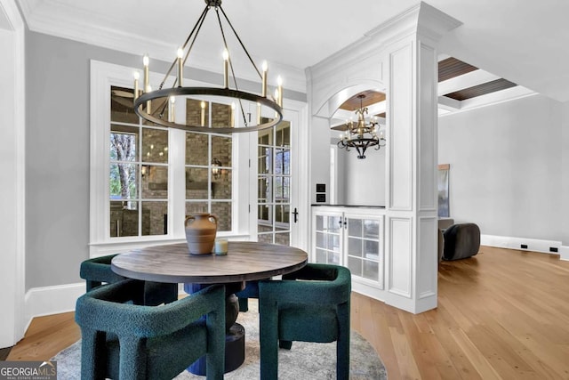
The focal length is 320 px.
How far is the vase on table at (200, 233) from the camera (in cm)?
210.4
